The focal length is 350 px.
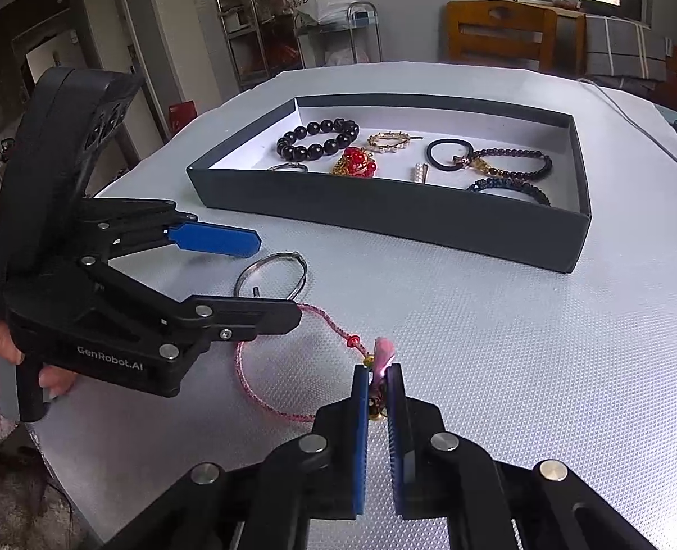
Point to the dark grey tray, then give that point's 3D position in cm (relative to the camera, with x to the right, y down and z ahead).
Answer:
(395,219), at (3.3, -3.2, 19.9)

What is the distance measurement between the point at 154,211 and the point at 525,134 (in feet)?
0.987

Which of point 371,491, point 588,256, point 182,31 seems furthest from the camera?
point 182,31

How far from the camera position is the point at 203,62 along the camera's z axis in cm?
203.7

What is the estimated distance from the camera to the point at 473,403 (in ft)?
0.416

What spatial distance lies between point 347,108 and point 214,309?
0.286 m

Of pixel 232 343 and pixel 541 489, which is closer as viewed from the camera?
pixel 541 489

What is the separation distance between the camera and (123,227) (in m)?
0.159

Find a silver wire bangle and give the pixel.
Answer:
(273, 276)

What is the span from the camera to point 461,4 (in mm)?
915

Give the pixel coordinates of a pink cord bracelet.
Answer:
(266, 402)

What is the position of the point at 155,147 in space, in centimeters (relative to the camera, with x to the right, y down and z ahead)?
(-185.7, -128.6, 296.3)

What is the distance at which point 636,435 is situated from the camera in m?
0.093

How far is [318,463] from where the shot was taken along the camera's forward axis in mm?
68

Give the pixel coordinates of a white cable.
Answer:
[654,138]

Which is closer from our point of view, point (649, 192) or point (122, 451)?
point (122, 451)

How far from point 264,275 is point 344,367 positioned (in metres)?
0.085

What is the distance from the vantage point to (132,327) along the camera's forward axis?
0.105m

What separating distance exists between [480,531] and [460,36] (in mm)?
1397

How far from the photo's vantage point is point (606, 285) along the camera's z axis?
15.0 cm

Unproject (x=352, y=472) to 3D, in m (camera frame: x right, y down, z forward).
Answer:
(0.002, 0.043, 0.067)
